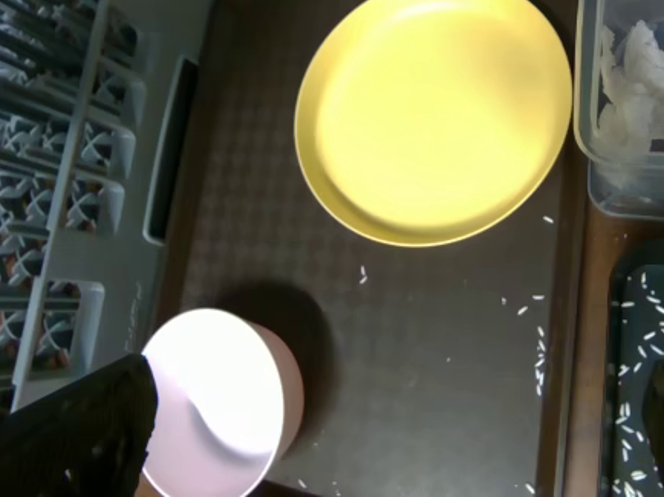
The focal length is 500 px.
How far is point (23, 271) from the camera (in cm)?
42.5
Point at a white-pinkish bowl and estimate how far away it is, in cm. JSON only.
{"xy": [222, 364], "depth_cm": 35.0}
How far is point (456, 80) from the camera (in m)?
0.34
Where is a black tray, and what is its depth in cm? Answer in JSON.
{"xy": [658, 259], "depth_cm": 27.4}
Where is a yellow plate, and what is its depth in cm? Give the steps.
Position in the image: (433, 107)
Opposite edges: (330, 212), (535, 8)
Apparent span = sqrt((535 - 330)**2 + (212 - 8)**2) = 289 px
True span ~ 18.9 cm
Depth = focal length * true span / apparent span = 500 * 18.9 / 289 = 32.7 cm
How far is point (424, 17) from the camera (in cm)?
35.2
